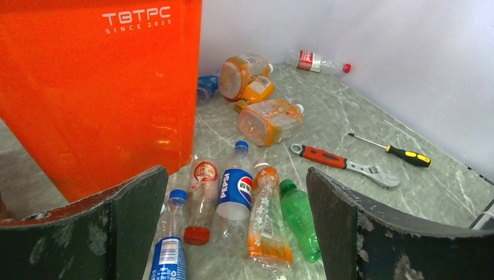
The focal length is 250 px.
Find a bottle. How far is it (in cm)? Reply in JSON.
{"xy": [295, 206], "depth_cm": 43.4}
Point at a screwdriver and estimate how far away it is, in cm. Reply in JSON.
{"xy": [417, 160], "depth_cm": 61.0}
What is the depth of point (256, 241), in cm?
37.7
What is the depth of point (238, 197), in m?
0.426
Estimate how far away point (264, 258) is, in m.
0.369
